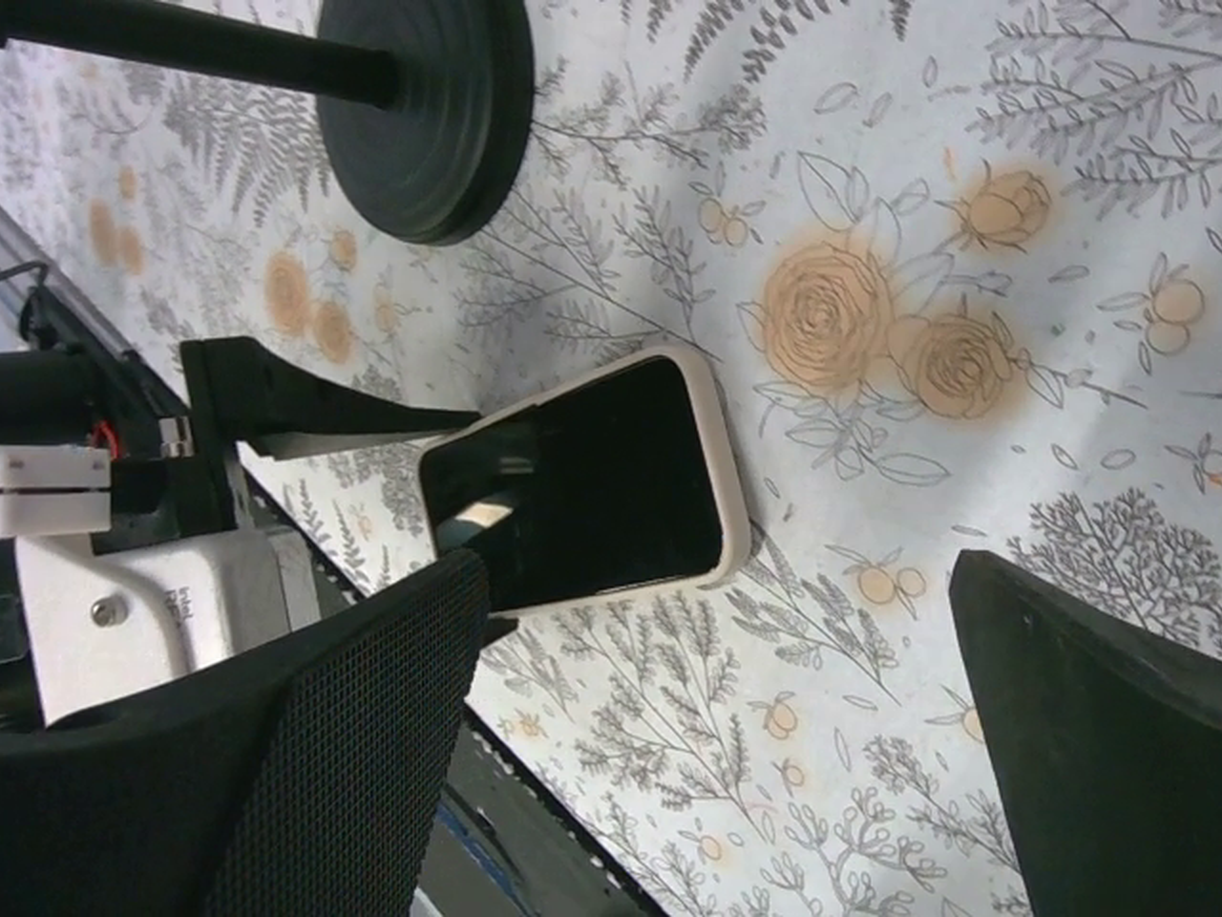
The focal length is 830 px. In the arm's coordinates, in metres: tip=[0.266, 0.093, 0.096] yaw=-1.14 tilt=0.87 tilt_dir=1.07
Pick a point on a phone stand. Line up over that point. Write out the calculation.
Phone stand: at (417, 65)
Where the gripper would land: (924, 475)
Error right in the image ≈ -0.180 m
Error up in the image ≈ 0.125 m
Image right, in the arm's axes = (cos(yaw), sin(yaw)) = (cos(-1.14), sin(-1.14)) = (0.418, -0.909)
Image up, in the arm's axes = (-sin(yaw), cos(yaw)) = (0.909, 0.418)
Move = error right * image right + error up * image up = -0.180 * (0.418, -0.909) + 0.125 * (0.909, 0.418) = (0.038, 0.216) m
New position = tip + move = (0.266, 0.093) + (0.038, 0.216) = (0.304, 0.309) m
Length of the move = sqrt(0.038^2 + 0.216^2) = 0.219 m
Lined up before moving (within 0.02 m)? 0.219 >= 0.02, so no
